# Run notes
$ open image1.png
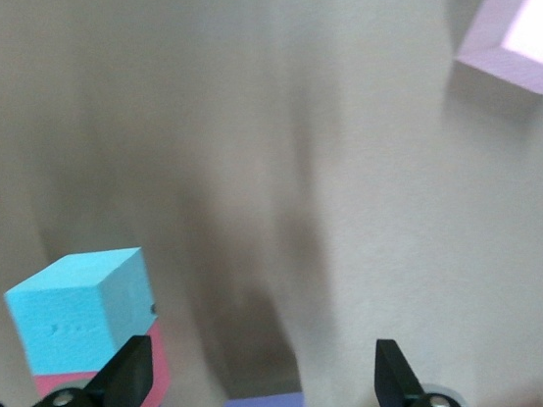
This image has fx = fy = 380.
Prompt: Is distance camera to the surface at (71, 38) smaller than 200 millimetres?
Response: nope

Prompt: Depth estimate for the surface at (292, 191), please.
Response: ~258 millimetres

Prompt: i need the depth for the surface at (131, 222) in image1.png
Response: ~274 millimetres

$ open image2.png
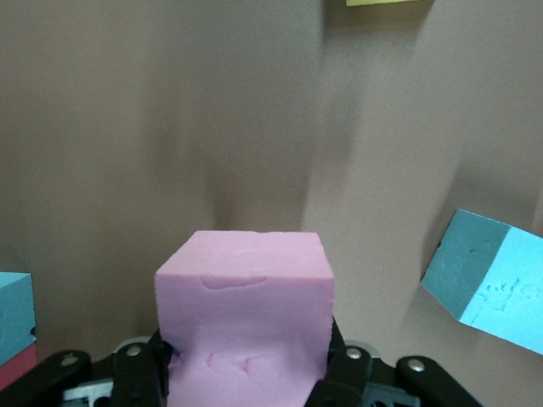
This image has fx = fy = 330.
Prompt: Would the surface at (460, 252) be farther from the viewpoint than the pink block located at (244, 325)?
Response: yep

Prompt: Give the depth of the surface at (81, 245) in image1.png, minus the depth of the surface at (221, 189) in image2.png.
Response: 41 millimetres

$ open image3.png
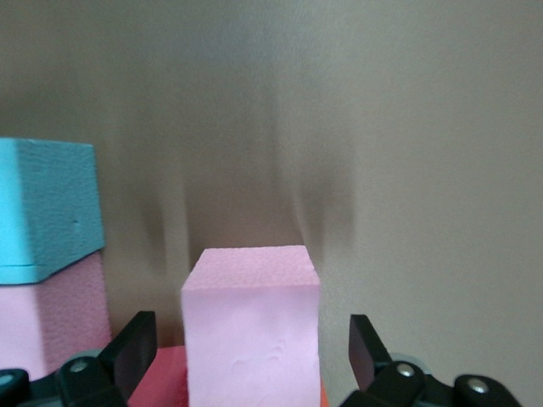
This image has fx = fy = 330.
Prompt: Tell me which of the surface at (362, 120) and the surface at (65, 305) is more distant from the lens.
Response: the surface at (362, 120)

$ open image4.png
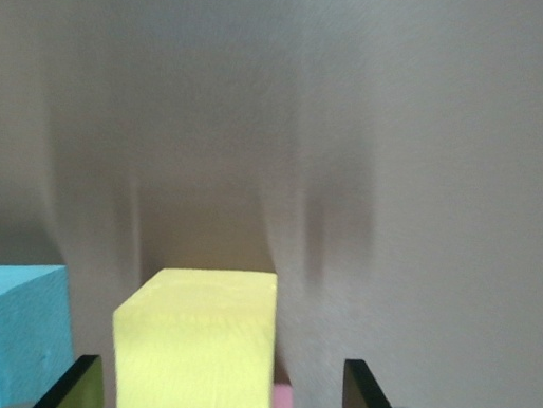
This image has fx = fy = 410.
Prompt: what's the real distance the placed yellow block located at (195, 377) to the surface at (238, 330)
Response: ~22 millimetres

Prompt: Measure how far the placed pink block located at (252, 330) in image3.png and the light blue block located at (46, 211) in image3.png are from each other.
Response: ~104 millimetres

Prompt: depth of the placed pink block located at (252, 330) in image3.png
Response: ~131 millimetres

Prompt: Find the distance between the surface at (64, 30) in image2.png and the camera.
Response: ~228 millimetres

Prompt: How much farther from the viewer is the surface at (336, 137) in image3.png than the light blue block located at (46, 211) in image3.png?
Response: ~45 millimetres

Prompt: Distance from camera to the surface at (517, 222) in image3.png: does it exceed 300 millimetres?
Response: nope

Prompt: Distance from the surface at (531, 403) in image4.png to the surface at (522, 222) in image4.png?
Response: ~94 millimetres

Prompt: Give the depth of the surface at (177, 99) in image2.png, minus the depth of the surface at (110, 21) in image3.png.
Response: 57 millimetres

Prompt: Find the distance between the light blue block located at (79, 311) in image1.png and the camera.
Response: ~224 millimetres

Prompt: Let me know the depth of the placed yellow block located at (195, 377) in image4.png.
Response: ~134 millimetres

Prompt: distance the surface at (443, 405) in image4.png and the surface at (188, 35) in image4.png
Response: ~227 millimetres

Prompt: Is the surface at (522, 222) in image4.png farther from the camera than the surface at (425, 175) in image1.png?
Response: nope

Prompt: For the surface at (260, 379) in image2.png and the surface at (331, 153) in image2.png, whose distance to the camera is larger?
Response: the surface at (331, 153) in image2.png

